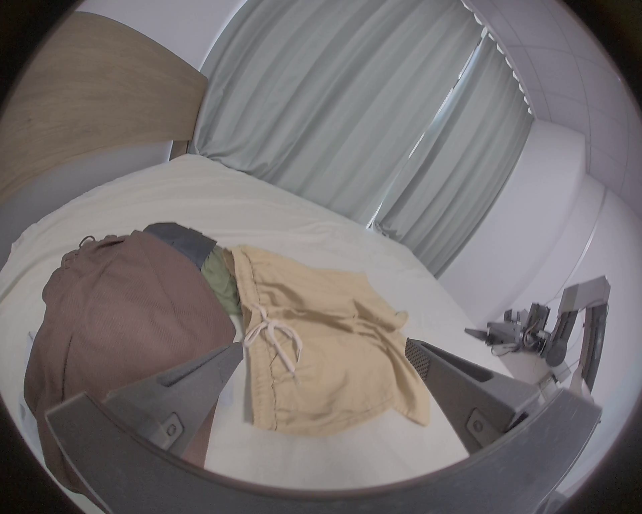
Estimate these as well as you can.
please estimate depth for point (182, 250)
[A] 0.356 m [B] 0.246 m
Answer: [B]
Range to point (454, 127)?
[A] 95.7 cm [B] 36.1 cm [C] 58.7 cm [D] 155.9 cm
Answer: [A]
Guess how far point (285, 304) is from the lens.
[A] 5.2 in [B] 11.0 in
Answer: [B]
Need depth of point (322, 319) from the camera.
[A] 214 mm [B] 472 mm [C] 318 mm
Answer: [C]
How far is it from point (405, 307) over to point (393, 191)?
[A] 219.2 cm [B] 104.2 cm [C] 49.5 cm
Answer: [B]
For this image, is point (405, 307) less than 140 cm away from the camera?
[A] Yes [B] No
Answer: [A]
